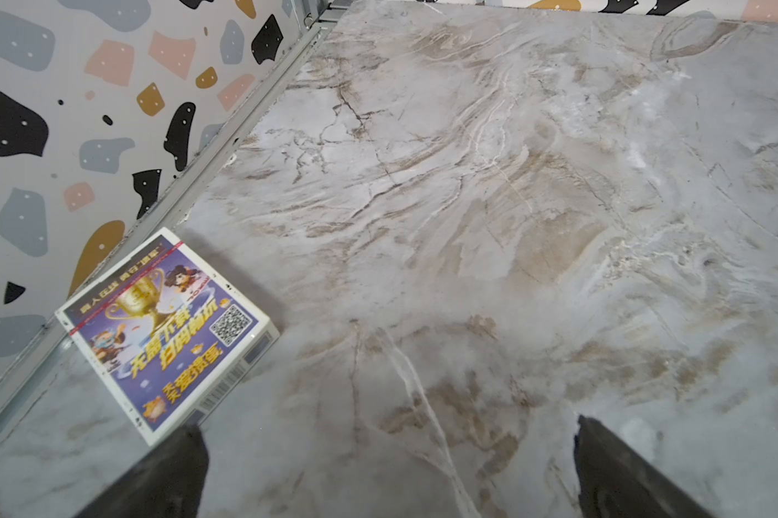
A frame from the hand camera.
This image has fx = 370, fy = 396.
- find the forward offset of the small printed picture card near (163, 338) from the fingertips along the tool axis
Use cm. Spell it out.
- Seven centimetres.
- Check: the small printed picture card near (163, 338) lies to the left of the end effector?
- Yes.
